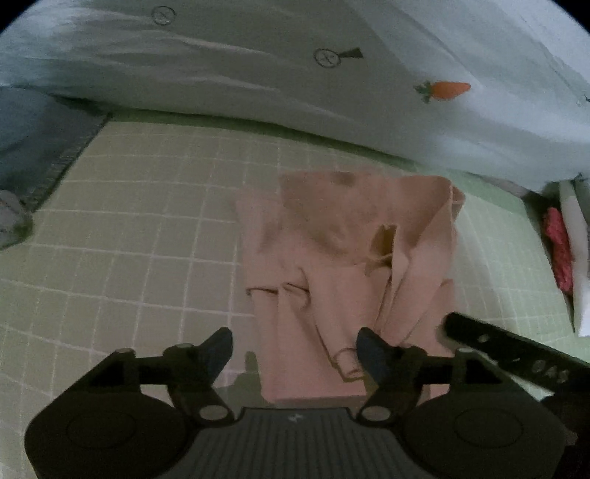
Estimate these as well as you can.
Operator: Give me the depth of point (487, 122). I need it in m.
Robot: I'd estimate 0.272 meters.
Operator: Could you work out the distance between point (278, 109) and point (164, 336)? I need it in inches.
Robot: Looks like 11.8 inches.
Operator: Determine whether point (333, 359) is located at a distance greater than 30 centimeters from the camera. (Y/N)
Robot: N
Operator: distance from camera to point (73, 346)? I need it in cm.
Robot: Close to 17.0 centimeters.
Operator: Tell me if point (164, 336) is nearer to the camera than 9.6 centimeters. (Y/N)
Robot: N
